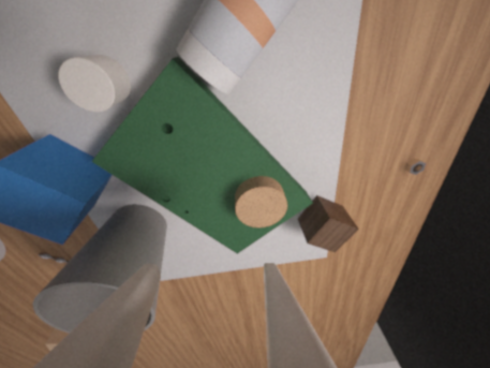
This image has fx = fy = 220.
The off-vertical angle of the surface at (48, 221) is 90 degrees.
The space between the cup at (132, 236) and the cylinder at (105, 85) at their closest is 11 cm.
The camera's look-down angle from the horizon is 57 degrees.
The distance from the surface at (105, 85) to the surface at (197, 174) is 10 cm.
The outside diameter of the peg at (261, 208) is 5 cm.
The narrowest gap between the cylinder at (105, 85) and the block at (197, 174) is 1 cm.
